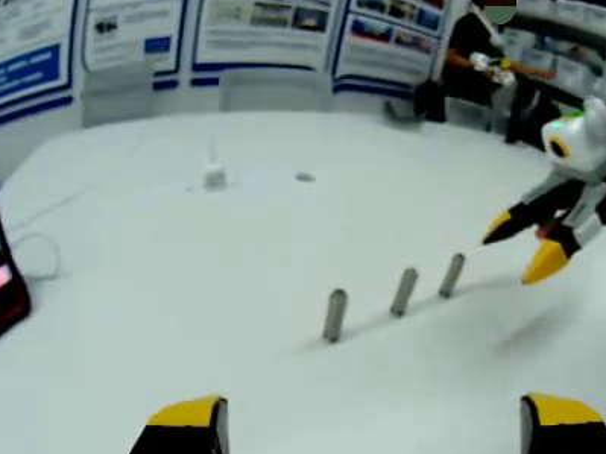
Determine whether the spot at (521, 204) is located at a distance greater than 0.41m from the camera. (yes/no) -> no
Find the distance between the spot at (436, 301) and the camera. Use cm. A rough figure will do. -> approx. 34cm
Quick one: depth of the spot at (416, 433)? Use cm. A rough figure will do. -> approx. 20cm
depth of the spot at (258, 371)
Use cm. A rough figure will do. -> approx. 25cm
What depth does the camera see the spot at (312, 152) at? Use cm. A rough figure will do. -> approx. 73cm
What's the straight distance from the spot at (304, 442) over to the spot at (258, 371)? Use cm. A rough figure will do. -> approx. 7cm
